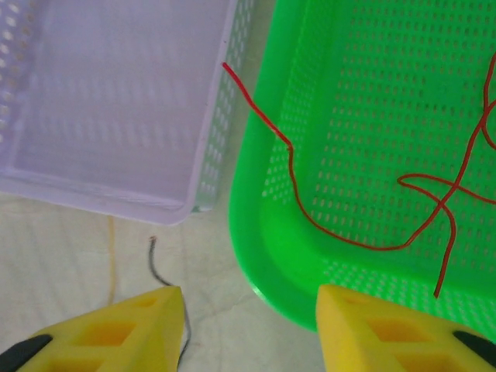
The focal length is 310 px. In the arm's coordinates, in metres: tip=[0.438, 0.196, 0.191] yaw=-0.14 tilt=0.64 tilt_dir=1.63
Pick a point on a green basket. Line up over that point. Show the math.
Green basket: at (370, 84)
Going straight down, the gripper lands at: (269, 273)
Offset right in the picture ≈ 0.084 m
Offset up in the picture ≈ 0.148 m
Picture right, in the arm's axes = (cos(yaw), sin(yaw)) = (cos(-0.14), sin(-0.14)) = (0.990, -0.140)
Picture up, in the arm's axes = (-sin(yaw), cos(yaw)) = (0.140, 0.990)
Move = offset right × picture right + offset up × picture up = 0.084 × (0.990, -0.140) + 0.148 × (0.140, 0.990) = (0.104, 0.135) m
Goal = tip + move = (0.438, 0.196) + (0.104, 0.135) = (0.542, 0.331) m
Distance to move = √(0.104² + 0.135²) = 0.170 m
Already lined up (within 0.02 m)? 0.170 ≥ 0.02, so no
